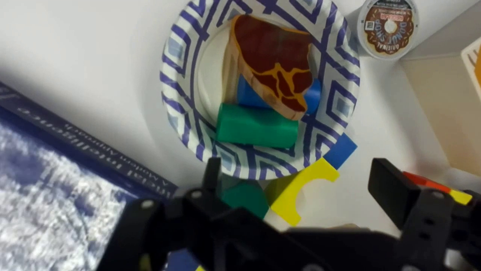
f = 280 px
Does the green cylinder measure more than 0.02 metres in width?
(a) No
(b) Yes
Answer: (b) Yes
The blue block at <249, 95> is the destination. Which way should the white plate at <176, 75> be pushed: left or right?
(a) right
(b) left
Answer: (a) right
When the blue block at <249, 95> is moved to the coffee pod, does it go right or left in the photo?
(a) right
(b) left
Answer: (a) right
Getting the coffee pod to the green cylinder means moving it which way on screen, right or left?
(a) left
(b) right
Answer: (a) left
